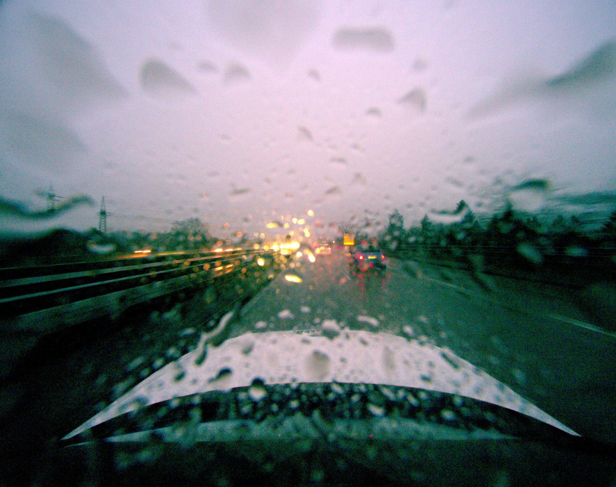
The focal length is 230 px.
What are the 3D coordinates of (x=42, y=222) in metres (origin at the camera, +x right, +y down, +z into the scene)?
(-33.98, -2.44, 29.02)

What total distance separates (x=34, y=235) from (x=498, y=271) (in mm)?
45598

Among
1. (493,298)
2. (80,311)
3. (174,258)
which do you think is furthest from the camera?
(174,258)

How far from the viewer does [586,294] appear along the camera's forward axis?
6507 mm

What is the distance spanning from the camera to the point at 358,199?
227 ft

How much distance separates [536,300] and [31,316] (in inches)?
361

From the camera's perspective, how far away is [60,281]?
13.9ft

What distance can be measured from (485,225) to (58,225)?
48.0 metres

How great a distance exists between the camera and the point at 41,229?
2821 cm

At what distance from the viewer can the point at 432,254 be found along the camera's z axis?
57.9 feet

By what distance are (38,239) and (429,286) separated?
42.7m

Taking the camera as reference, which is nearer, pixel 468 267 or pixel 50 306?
pixel 50 306

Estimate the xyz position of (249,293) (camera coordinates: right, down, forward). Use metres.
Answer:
(-1.92, 1.54, 7.00)

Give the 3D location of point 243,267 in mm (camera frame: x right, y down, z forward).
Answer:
(-2588, 932, 8714)

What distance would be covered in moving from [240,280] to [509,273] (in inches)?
460

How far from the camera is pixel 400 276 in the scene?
11.4 m

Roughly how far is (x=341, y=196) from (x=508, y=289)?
64.4 meters

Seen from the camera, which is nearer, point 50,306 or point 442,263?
point 50,306

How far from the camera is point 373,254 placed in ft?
38.4

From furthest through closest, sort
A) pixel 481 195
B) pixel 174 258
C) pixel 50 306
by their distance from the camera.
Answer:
1. pixel 481 195
2. pixel 174 258
3. pixel 50 306

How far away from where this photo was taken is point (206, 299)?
5.98 metres

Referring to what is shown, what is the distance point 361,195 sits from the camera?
6900 centimetres

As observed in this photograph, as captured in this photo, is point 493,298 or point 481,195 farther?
point 481,195
